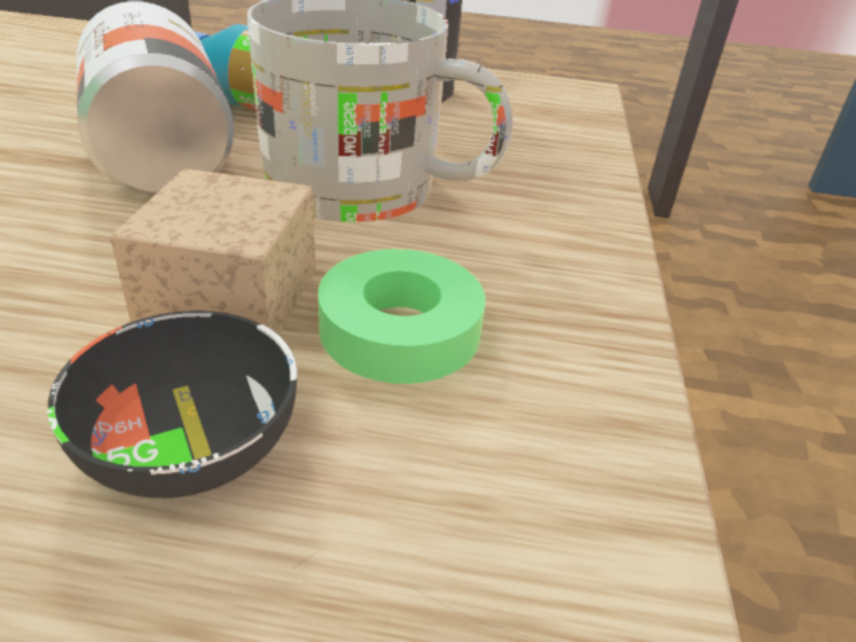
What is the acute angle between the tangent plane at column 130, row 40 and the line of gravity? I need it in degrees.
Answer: Approximately 81°.
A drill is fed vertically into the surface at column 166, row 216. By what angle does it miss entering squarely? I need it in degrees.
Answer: Approximately 0°.
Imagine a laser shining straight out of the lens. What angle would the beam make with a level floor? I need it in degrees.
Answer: Approximately 37°.
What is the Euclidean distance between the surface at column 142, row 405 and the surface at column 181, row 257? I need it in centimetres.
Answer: Approximately 5.5 cm.
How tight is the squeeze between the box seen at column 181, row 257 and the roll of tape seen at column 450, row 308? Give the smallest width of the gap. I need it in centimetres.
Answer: Approximately 1.3 cm.
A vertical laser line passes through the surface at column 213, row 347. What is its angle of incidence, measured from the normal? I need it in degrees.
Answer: Approximately 66°.
